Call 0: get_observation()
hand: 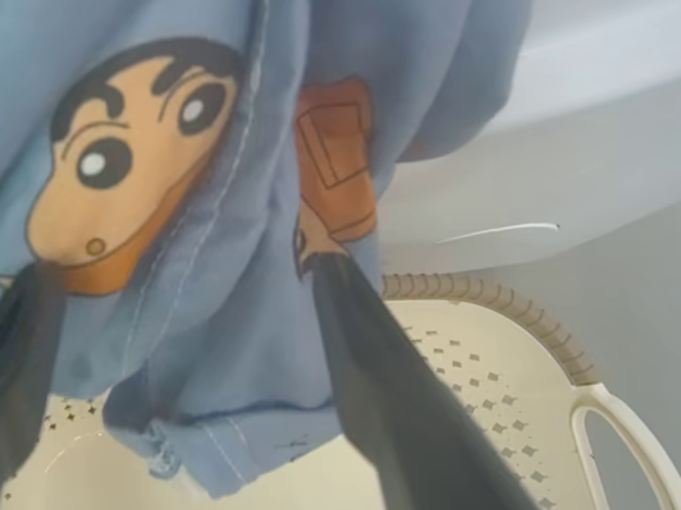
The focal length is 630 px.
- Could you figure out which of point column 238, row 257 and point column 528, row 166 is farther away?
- point column 528, row 166
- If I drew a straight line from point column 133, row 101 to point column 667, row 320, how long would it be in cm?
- 47.7cm
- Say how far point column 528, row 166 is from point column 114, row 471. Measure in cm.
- 26.2cm
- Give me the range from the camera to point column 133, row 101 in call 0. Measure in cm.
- 7.8cm
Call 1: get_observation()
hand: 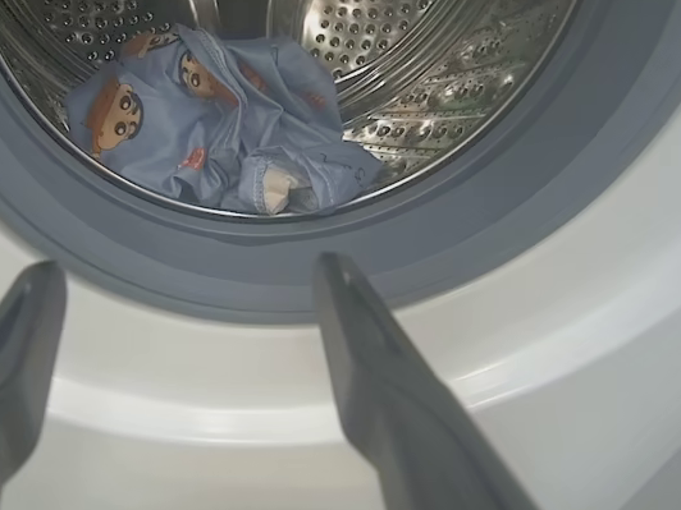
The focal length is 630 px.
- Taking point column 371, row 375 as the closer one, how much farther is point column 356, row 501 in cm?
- 33.5cm
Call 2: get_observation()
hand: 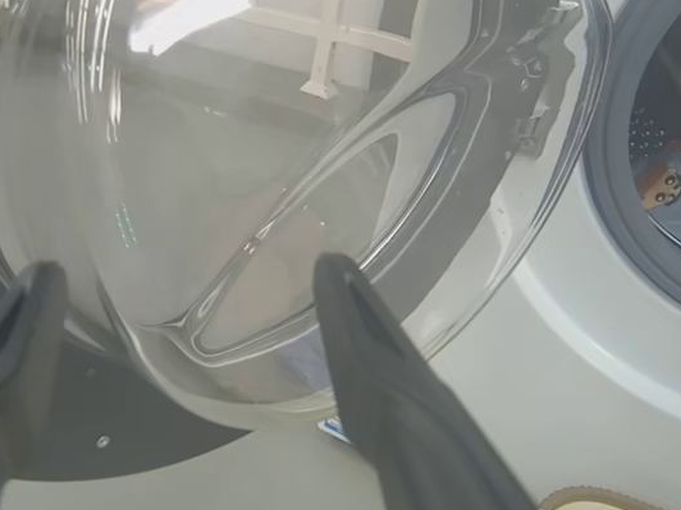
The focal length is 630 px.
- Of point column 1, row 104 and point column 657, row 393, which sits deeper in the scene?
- point column 657, row 393
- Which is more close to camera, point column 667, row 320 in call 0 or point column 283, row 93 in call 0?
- point column 283, row 93 in call 0
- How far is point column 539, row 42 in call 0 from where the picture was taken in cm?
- 17.7cm
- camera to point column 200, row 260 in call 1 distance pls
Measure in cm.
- 31.6cm
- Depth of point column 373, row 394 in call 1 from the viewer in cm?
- 8.2cm
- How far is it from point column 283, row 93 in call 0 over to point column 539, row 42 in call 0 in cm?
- 11.3cm
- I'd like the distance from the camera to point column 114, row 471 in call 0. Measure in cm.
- 34.3cm
